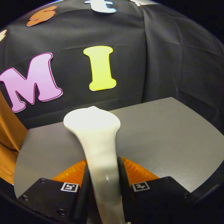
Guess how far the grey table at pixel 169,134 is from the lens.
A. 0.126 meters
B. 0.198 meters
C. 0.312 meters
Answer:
B. 0.198 meters
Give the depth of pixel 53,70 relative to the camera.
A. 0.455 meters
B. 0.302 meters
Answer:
A. 0.455 meters
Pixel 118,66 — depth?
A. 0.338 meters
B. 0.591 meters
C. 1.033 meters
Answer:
B. 0.591 meters
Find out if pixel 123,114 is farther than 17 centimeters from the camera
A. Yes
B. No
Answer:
A. Yes
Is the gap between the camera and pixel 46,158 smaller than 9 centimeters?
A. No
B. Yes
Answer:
A. No
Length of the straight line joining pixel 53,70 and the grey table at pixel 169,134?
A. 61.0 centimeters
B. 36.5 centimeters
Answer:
A. 61.0 centimeters
